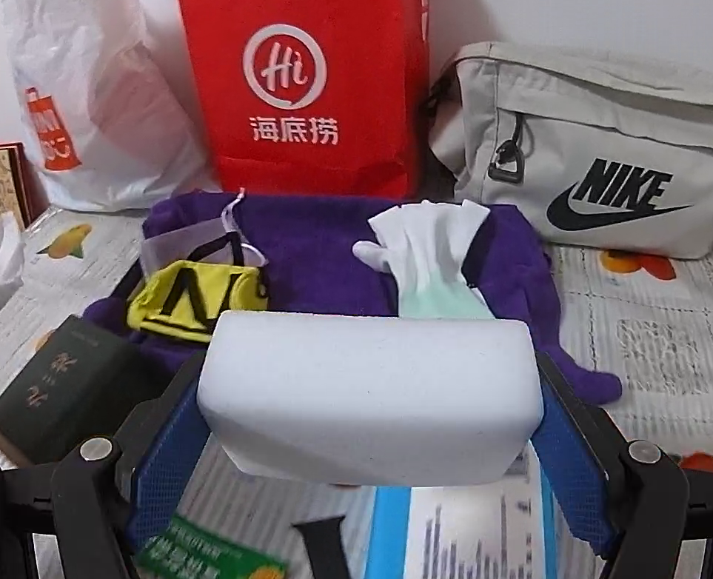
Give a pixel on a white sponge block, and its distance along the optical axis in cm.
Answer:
(369,392), 9.9 cm

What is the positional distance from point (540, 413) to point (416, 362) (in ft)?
0.10

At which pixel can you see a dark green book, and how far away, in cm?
(72,392), 24.4 cm

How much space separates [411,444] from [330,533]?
17.6 cm

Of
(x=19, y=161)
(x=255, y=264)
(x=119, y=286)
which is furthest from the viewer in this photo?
(x=19, y=161)

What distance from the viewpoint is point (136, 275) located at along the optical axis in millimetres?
374

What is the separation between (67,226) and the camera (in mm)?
491

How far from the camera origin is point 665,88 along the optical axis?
1.047ft

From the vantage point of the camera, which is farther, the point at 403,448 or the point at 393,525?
the point at 393,525

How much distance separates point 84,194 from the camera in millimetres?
468

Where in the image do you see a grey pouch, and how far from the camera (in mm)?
(606, 147), 339 mm

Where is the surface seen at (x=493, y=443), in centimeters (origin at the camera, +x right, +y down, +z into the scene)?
(3.3, 3.9, 10.4)

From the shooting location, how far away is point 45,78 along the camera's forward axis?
1.164 ft

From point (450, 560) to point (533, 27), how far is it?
48.7 cm

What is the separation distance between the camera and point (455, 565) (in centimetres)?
17.4

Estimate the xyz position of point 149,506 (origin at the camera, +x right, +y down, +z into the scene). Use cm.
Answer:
(-3.7, 4.0, 7.0)

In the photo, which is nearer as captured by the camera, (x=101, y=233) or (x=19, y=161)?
(x=101, y=233)

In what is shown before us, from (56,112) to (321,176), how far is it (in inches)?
11.73

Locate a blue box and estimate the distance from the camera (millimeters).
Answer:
(457,570), 172 millimeters

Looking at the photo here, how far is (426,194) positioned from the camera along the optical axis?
487 mm

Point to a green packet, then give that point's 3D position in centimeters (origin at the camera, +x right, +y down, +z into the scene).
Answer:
[212, 570], at (-8.3, 16.4, 21.8)

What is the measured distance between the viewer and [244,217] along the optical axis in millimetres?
441
